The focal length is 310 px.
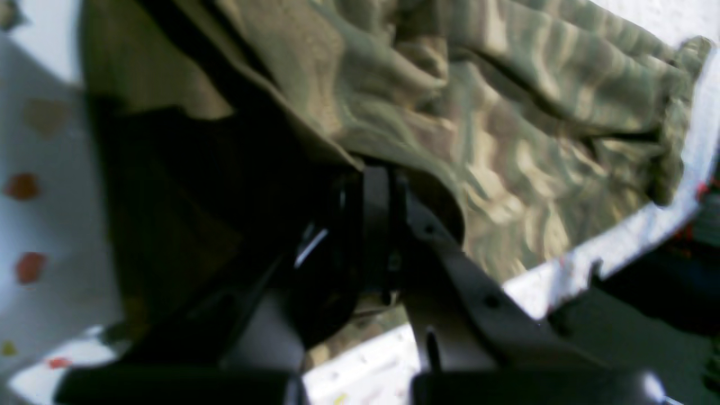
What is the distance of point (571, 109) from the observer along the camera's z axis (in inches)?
9.04

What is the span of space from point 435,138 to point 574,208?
8.03 inches

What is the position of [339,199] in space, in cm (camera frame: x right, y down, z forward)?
(-0.9, -0.2, 10.0)

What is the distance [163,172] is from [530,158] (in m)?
0.224

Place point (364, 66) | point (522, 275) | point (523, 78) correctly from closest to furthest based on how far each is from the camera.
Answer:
point (364, 66)
point (523, 78)
point (522, 275)

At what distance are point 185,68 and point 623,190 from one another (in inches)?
16.34

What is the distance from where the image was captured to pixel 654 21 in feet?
0.978

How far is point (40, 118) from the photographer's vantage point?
0.286 ft

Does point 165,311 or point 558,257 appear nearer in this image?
point 165,311

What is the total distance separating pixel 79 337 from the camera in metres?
0.104

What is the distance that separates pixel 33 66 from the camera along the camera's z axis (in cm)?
8.4

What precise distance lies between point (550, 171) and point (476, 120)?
0.108m

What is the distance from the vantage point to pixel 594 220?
31.5cm

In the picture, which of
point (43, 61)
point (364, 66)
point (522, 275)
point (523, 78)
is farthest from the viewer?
point (522, 275)

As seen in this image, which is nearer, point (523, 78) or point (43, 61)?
point (43, 61)

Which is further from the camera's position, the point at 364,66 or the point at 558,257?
the point at 558,257

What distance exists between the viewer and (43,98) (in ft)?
0.284

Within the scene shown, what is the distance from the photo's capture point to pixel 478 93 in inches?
6.68

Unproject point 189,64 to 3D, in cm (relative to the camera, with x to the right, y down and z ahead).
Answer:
(-5.6, -4.5, 9.7)

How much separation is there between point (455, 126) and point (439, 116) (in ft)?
0.040

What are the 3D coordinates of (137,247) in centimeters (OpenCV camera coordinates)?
(-8.1, 1.5, 10.8)

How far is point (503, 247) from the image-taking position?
0.730 feet

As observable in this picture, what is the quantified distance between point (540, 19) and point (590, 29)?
71mm
